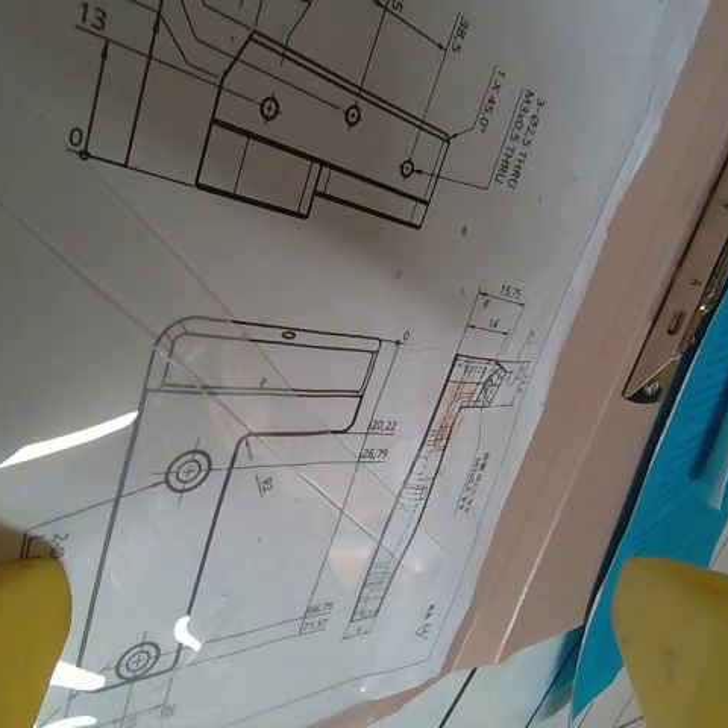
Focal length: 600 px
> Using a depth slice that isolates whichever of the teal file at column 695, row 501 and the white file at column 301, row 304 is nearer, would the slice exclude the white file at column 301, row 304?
no
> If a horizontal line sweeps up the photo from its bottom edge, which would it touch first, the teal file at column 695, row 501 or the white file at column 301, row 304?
the teal file
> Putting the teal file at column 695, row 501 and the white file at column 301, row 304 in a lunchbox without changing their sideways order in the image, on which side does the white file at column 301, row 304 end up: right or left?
left
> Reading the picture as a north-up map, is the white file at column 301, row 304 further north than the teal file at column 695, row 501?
yes
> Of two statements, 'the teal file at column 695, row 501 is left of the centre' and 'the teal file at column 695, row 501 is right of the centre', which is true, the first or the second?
the second
